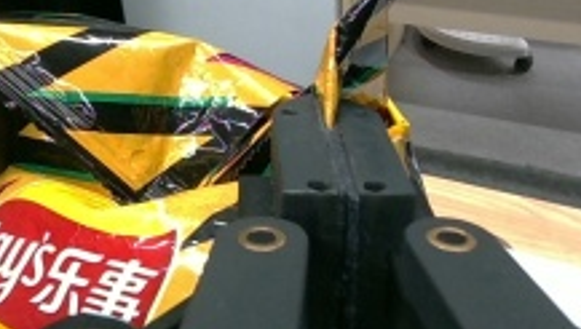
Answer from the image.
At which pixel can you see a chip bag, and how far away, in mm?
Answer: <108, 175>, 149 millimetres
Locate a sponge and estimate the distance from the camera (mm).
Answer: Not visible.
